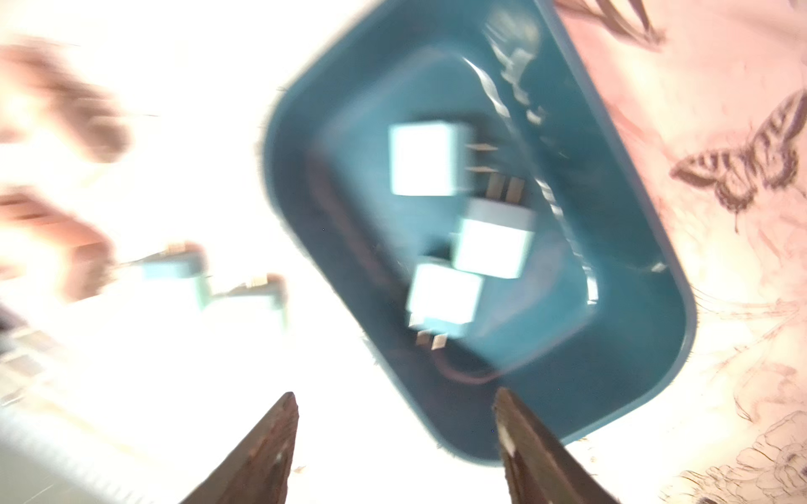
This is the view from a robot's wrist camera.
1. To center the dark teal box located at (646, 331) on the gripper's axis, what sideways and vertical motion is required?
Move 15.8 centimetres to the right and 3.8 centimetres down.
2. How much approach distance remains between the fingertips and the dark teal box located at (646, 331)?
It's 7.8 centimetres.
